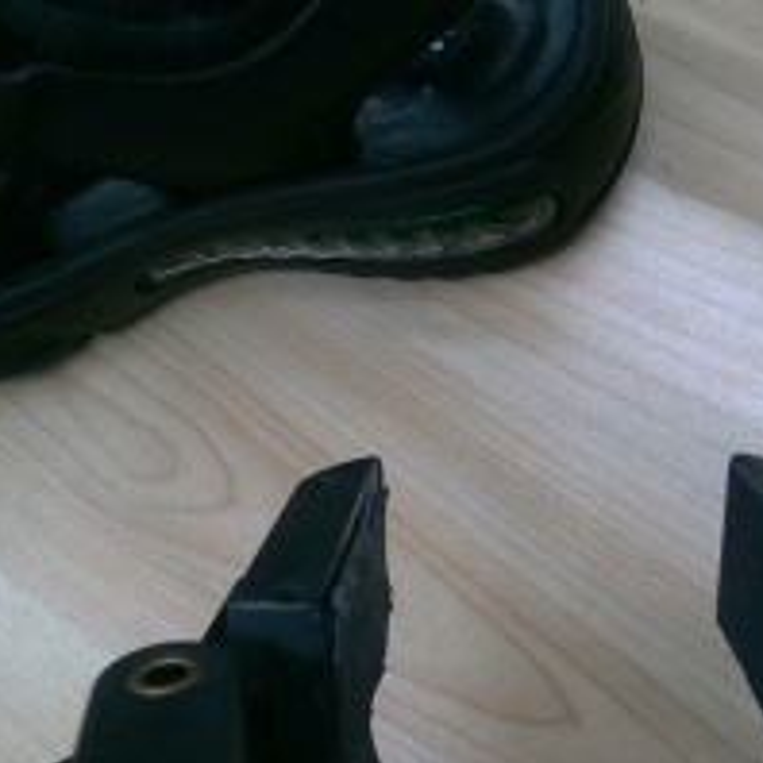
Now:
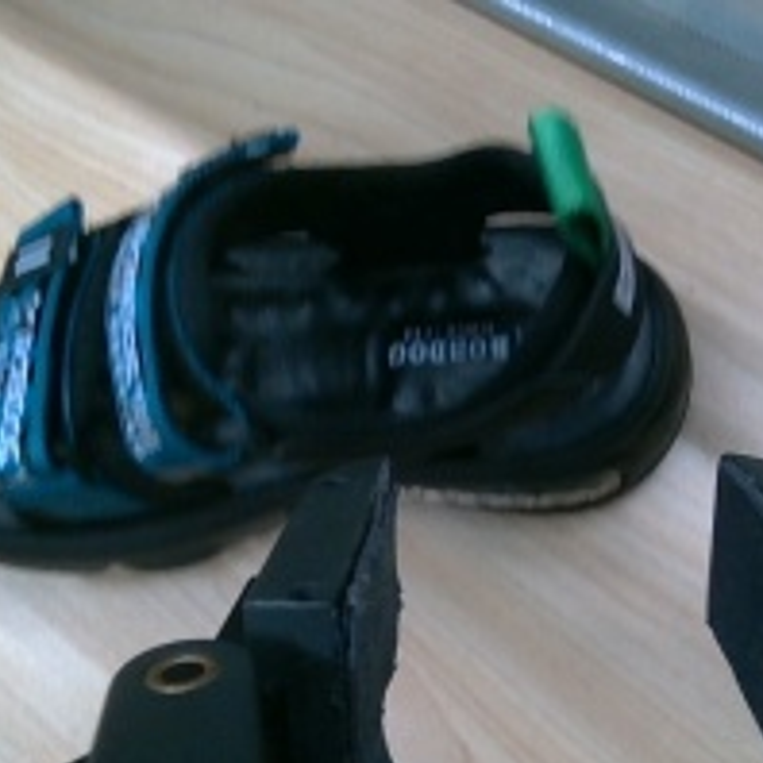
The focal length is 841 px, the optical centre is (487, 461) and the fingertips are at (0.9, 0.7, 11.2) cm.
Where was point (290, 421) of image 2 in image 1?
[54, 67]
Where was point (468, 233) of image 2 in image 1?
out of view
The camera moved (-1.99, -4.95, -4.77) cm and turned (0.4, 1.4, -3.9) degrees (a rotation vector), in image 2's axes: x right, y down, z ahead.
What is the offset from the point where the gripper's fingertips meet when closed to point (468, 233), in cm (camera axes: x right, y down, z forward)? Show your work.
In image 1: out of view, so can't triangulate
Depth by eye: about 19.5 cm
Right of the camera = (x - centre x) * depth / focal length = (468 - 487) * 19.5 / 841 = -0.4 cm
Down from the camera = (y - centre y) * depth / focal length = (233 - 461) * 19.5 / 841 = -5.3 cm
Offset = (right, down, depth) - fingertips = (-0.4, -5.3, 19.5) - (0.9, 0.7, 11.2) = (-1.3, -6.0, 8.3) cm
Between the fingers? no
